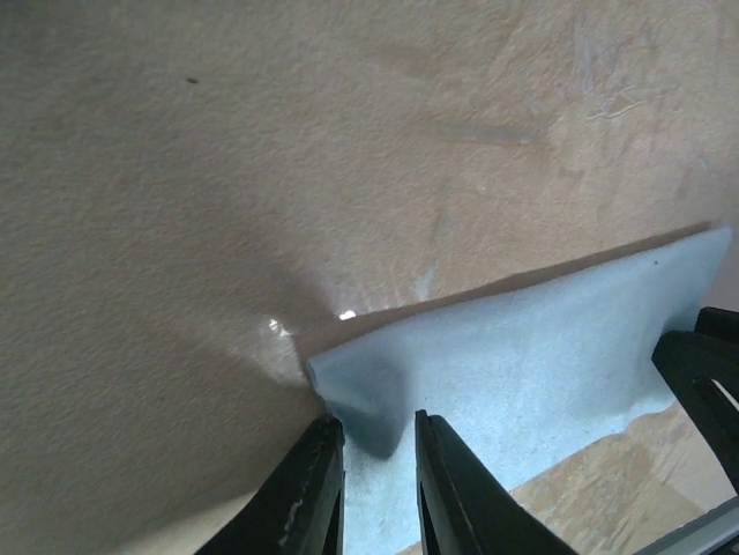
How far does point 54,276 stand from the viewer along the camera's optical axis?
0.062 metres

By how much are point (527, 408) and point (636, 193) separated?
6.5 cm

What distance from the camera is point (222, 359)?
79 millimetres

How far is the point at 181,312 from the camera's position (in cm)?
7.3

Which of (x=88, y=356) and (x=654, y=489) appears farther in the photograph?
(x=654, y=489)

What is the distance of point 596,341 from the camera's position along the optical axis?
131mm

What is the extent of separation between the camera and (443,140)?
85 millimetres

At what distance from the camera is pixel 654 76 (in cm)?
10.7

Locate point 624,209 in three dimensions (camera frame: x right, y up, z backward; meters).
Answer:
(0.067, 0.018, -0.119)

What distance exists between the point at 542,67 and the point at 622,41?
0.024 meters

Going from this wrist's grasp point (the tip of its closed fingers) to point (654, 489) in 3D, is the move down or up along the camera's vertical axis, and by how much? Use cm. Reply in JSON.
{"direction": "down", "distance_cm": 6.1}

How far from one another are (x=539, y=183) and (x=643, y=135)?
0.036m

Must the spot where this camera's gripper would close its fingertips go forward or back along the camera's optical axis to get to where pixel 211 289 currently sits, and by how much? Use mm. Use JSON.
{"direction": "back", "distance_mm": 22}

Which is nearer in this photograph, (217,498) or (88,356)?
(88,356)

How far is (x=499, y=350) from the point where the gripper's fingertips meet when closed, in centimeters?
3.8

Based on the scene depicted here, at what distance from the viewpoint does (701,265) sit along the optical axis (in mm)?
146

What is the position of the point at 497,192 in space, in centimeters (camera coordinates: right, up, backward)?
(2.7, 1.8, -9.6)

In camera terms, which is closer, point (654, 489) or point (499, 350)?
point (499, 350)

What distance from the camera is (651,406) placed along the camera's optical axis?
16.7 cm

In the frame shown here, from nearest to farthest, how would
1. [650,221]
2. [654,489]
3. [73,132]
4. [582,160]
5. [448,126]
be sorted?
[73,132] → [448,126] → [582,160] → [650,221] → [654,489]

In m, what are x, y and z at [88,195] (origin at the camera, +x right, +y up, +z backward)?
(-0.039, 0.011, -0.061)

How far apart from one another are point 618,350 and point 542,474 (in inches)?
1.85

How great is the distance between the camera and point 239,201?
7.1cm

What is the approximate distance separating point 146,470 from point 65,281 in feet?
0.122

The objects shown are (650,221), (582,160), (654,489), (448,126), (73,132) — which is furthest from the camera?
(654,489)

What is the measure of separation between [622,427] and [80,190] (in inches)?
6.99

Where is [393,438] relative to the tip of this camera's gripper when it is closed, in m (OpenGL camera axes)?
(0.004, -0.003, -0.008)
